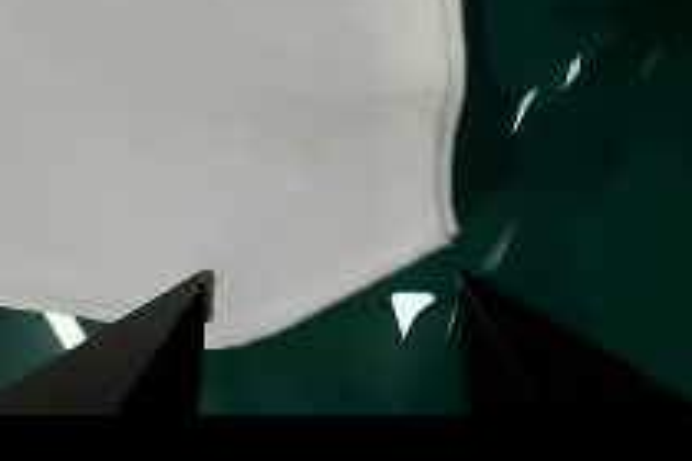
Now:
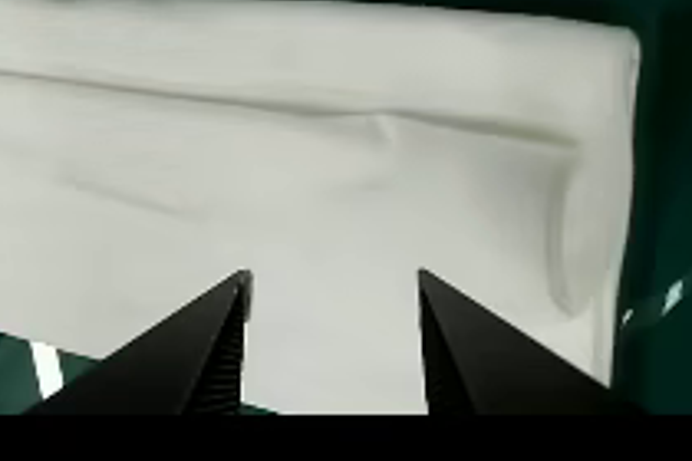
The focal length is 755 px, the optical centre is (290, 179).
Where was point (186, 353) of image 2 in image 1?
on the gripper
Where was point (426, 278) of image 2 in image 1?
on the gripper
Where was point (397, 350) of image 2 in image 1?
out of view
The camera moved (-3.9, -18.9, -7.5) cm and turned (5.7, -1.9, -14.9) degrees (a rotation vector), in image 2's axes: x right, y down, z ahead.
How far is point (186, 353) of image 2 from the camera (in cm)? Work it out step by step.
Match in image 1: it moves with the camera, so can't triangulate
Depth by eye ≈ 12.4 cm
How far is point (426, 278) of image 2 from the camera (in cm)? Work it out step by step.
Match in image 1: it moves with the camera, so can't triangulate
Depth by eye ≈ 16.0 cm
